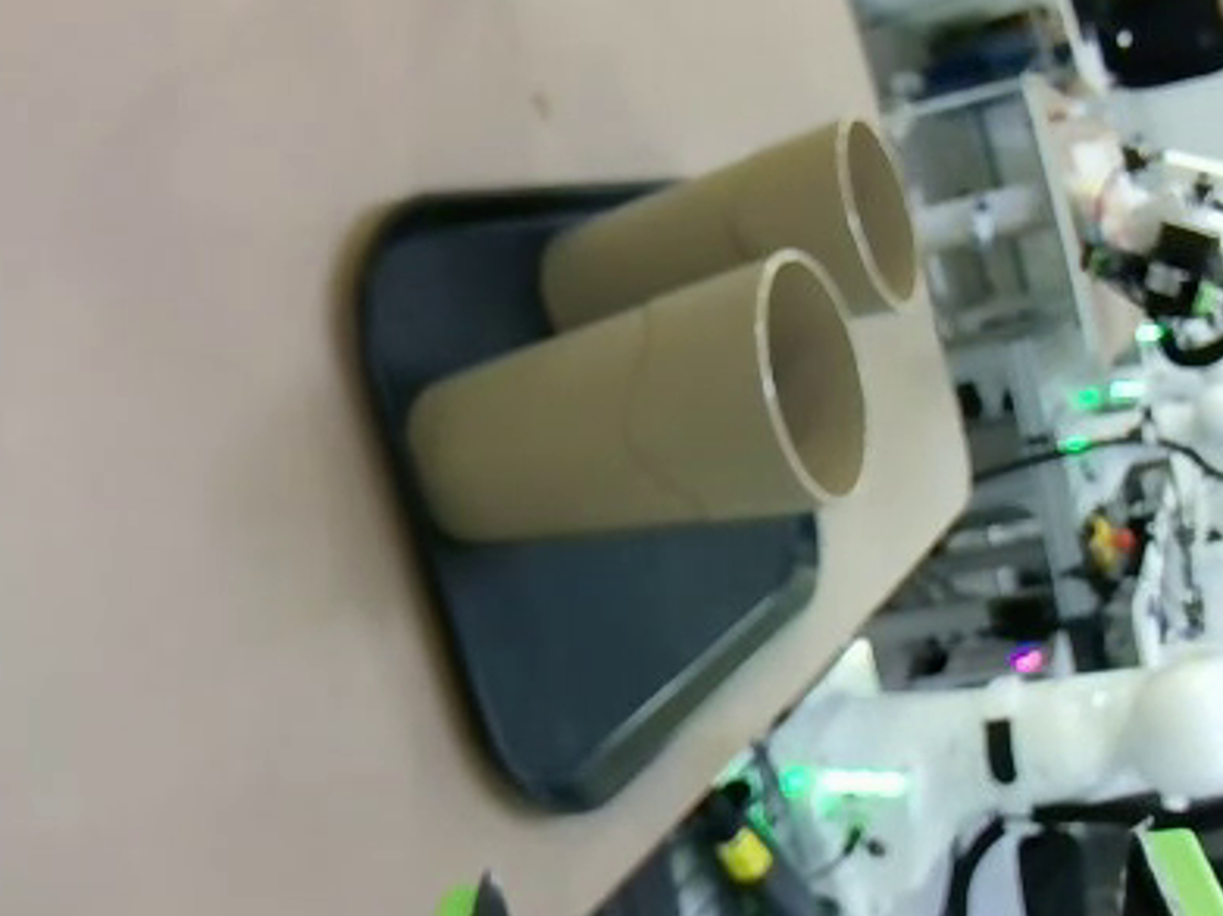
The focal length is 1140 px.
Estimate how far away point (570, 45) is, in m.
0.575
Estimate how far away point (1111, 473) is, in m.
2.250
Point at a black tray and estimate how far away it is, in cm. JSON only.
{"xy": [592, 642], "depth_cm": 50.5}
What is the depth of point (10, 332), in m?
0.281
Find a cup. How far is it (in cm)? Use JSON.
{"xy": [711, 401], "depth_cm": 34.5}
